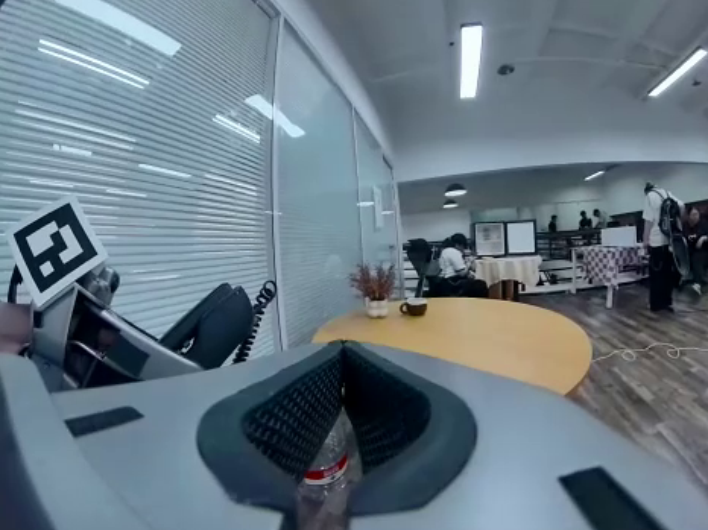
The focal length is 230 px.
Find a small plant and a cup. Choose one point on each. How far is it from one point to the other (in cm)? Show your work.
Small plant: pixel (371, 281), depth ≈ 100.8 cm
Cup: pixel (415, 306), depth ≈ 98.5 cm
Offset in the image plane ≈ 22.9 cm
Depth offset = 100.8 − 98.5 = 2.3 cm
Straight-line distance = √(offset in the image plane² + depth offset²) = √(22.9² + 2.3²) = 23.0 cm
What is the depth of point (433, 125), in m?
3.695
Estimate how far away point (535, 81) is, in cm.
274.8
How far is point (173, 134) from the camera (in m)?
0.542
